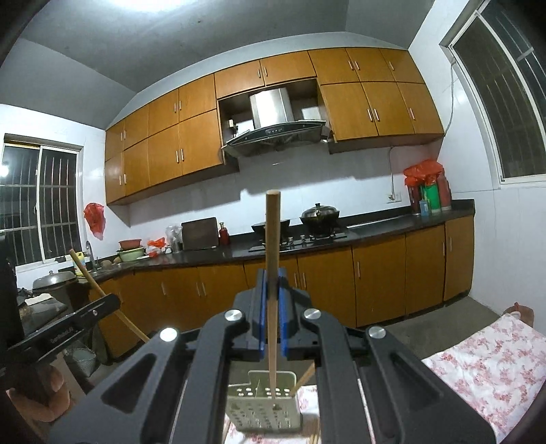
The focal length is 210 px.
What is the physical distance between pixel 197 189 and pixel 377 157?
1.82 m

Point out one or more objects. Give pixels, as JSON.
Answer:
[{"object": "basket", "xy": [264, 406]}]

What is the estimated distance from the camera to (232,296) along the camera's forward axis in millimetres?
1460

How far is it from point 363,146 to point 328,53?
948 mm

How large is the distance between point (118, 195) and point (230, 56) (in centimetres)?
186.9

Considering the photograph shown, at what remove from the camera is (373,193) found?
5.833ft

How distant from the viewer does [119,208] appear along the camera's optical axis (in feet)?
6.96

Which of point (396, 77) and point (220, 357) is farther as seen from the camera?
point (396, 77)

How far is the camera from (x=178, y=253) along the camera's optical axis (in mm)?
1933

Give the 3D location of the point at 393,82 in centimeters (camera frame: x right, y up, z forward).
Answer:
(108.2, 124.4, 132.0)

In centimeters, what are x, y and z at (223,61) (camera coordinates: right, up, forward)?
(-47.4, 158.0, 157.2)

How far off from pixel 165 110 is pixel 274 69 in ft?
3.68

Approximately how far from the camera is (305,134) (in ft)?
5.22

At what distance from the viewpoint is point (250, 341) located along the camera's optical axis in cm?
6.7

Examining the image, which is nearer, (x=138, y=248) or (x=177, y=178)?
(x=177, y=178)

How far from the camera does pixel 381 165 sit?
1.75 metres

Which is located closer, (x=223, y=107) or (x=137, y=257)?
(x=223, y=107)

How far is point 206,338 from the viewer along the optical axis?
0.06 meters
